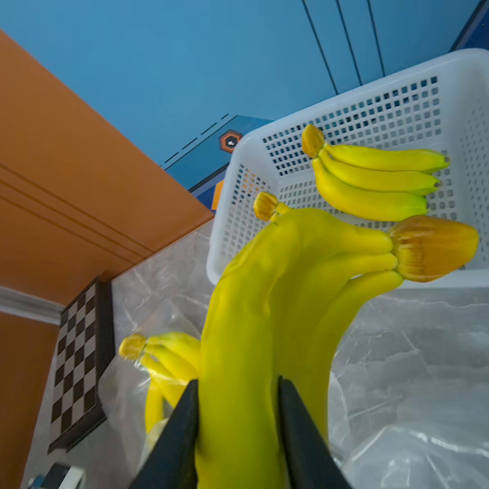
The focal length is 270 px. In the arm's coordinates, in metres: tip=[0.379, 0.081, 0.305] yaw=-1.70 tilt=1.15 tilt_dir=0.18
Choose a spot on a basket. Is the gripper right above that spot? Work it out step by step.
Basket: pixel (446, 106)
Where the gripper would land: (242, 395)
Error right in the picture ≈ 0.162 m
Error up in the picture ≈ 0.322 m
Picture right, in the arm's axes = (cos(yaw), sin(yaw)) = (cos(-1.70), sin(-1.70)) = (-0.129, -0.992)
Picture up, in the arm's axes = (-sin(yaw), cos(yaw)) = (0.992, -0.129)
Move = error right × picture right + error up × picture up = 0.162 × (-0.129, -0.992) + 0.322 × (0.992, -0.129) = (0.299, -0.202) m
Goal = tip + move = (0.379, 0.081) + (0.299, -0.202) = (0.678, -0.121) m
Length of the move = √(0.299² + (-0.202)²) = 0.361 m
Lined up (within 0.02 m)? 0.361 ≥ 0.02, so no
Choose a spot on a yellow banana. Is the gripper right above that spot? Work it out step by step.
Yellow banana: pixel (185, 345)
Where the gripper would land: (242, 395)
Error right in the picture ≈ -0.259 m
Error up in the picture ≈ 0.097 m
Picture right, in the arm's axes = (cos(yaw), sin(yaw)) = (cos(-1.70), sin(-1.70)) = (-0.129, -0.992)
Picture up, in the arm's axes = (-sin(yaw), cos(yaw)) = (0.992, -0.129)
Move = error right × picture right + error up × picture up = -0.259 × (-0.129, -0.992) + 0.097 × (0.992, -0.129) = (0.130, 0.244) m
Goal = tip + move = (0.379, 0.081) + (0.130, 0.244) = (0.509, 0.325) m
Length of the move = √(0.130² + 0.244²) = 0.276 m
Lined up (within 0.02 m)? 0.276 ≥ 0.02, so no
